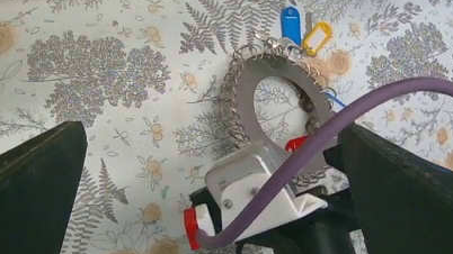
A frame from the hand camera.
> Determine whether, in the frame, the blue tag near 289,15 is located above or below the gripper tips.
The blue tag near 289,15 appears above the gripper tips in the frame.
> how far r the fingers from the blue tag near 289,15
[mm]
About 375 millimeters from the blue tag near 289,15.
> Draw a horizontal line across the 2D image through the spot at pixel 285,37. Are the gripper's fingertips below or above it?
In the 2D image, the gripper's fingertips are below the spot at pixel 285,37.
